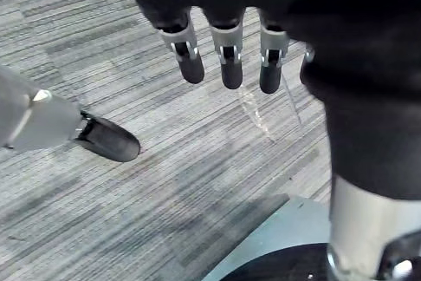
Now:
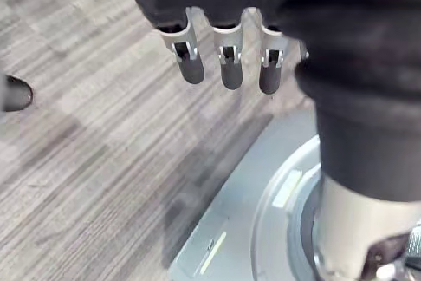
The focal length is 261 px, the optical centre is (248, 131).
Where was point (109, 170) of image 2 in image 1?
[95, 233]
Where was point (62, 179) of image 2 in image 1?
[44, 234]
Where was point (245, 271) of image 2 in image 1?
out of view
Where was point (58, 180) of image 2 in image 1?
[39, 235]
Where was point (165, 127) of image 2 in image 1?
[169, 196]
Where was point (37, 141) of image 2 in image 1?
[31, 191]
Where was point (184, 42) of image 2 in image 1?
on the gripper
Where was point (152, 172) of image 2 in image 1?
[141, 243]
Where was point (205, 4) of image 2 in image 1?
on the gripper
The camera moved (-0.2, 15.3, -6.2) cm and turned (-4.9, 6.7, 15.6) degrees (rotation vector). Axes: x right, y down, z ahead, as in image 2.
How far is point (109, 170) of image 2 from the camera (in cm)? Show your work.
In image 1: (95, 233)
Lens distortion: small
Corrected for the turn = (95, 233) rotated by (4.9, -6.7, -15.6) degrees = (90, 257)
Parallax in y = 257 - 170 = 87 px
Pixels from centre = 257 - 131 = 126 px
Depth = (focal length * move down - pixels from centre * move ahead) / parallax = (261 * 15.3 - 126 * (-6.2)) / 87 = (3993.3 - (-781.2)) / 87 = 4774.5 / 87 = 54.9 cm
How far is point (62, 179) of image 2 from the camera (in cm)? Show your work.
In image 1: (44, 234)
Lens distortion: small
Corrected for the turn = (44, 234) rotated by (4.9, -6.7, -15.6) degrees = (36, 275)
Parallax in y = 275 - 179 = 96 px
Pixels from centre = 275 - 131 = 144 px
Depth = (focal length * move down - pixels from centre * move ahead) / parallax = (261 * 15.3 - 144 * (-6.2)) / 96 = (3993.3 - (-892.8)) / 96 = 4886.1 / 96 = 50.9 cm
